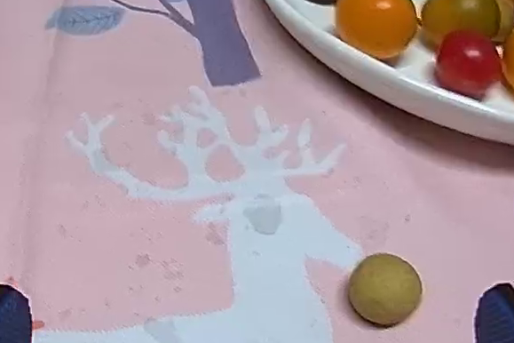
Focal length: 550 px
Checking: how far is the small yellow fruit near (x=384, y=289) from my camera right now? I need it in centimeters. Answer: Depth: 16.0 cm.
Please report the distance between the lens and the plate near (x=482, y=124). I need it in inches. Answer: Roughly 7.8 in from the viewpoint.
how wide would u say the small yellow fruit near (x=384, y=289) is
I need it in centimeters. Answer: 2.3 cm or so.
